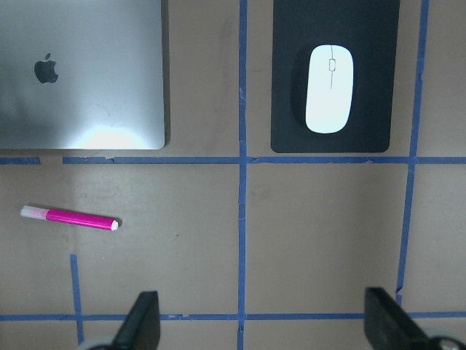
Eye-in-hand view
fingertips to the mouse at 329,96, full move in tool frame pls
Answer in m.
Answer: 0.109 right, 0.133 up, 0.286 forward
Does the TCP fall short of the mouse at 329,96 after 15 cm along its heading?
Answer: Yes
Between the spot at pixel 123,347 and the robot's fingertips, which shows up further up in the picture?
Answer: The robot's fingertips
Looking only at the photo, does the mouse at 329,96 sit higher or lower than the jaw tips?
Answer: Higher
